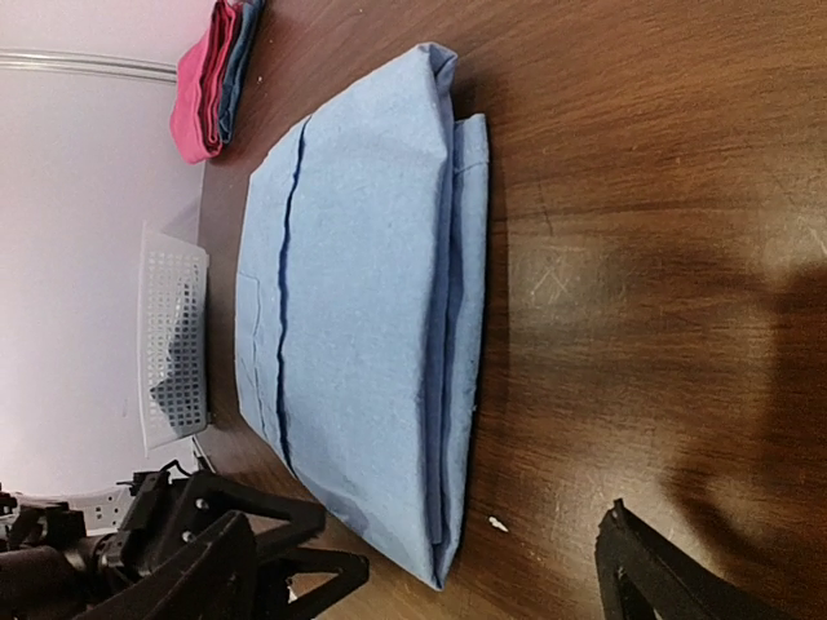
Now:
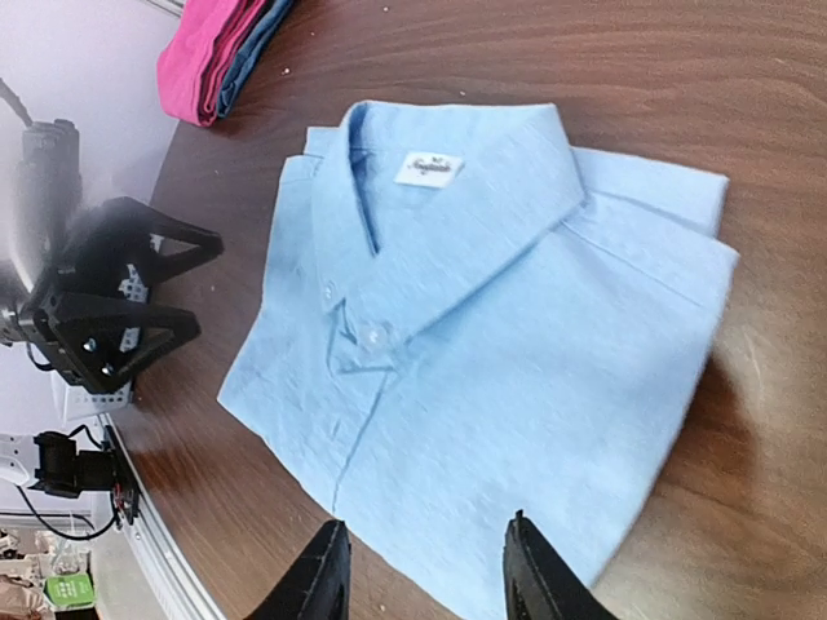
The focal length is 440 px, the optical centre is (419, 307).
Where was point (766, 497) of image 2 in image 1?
[735, 164]
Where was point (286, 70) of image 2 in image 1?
[260, 79]
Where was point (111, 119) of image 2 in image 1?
[146, 186]
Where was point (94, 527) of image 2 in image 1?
hidden
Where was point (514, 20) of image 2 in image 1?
out of view
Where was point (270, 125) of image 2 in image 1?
[256, 125]
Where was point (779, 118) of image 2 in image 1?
out of view
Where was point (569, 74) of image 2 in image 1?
out of view
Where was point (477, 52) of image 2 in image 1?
out of view
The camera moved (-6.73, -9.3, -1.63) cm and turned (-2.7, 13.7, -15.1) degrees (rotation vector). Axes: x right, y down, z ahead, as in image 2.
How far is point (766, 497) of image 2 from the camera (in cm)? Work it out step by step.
Same point in image 1: (735, 164)
Lens distortion: too large to triangulate
Estimated depth ≈ 11.8 cm
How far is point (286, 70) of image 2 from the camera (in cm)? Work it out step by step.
Same point in image 1: (260, 79)
Lens distortion: too large to triangulate
Estimated depth ≈ 40.0 cm
